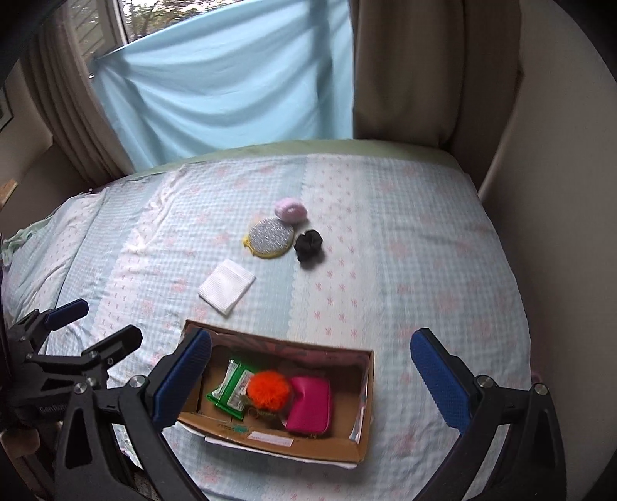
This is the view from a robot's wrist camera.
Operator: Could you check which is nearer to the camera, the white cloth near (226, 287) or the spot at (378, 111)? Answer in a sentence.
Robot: Of the white cloth near (226, 287) and the spot at (378, 111), the shallower in depth is the white cloth near (226, 287).
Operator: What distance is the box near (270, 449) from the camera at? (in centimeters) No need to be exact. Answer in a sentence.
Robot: The range from the camera to the box near (270, 449) is 24 cm.
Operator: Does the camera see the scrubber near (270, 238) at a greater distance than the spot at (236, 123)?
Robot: no
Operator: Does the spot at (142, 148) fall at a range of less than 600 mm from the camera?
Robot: no
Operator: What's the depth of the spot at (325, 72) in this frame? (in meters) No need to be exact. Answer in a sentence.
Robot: The spot at (325, 72) lies at roughly 0.72 m from the camera.
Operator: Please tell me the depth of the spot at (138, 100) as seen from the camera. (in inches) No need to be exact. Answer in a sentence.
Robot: Looking through the camera, the spot at (138, 100) is about 29 in away.
